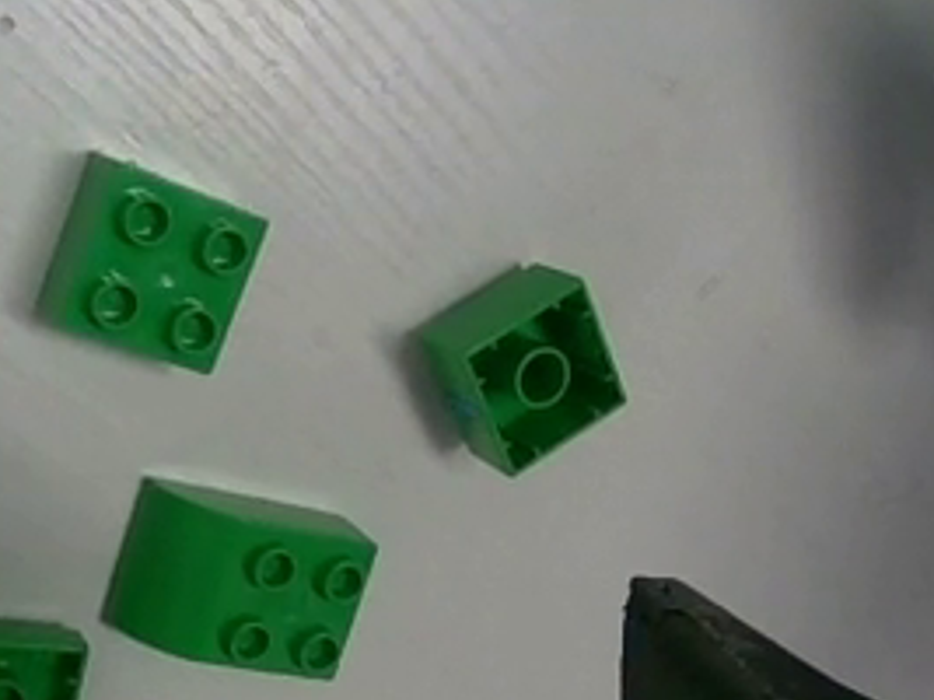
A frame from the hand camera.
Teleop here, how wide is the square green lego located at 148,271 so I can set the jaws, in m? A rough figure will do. I'd estimate 0.03 m.
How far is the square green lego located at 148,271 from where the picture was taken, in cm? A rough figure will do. The depth is 25 cm.
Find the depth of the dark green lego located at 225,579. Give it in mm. Depth: 274 mm.
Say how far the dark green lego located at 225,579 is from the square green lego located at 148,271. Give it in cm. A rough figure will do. That's roughly 6 cm.
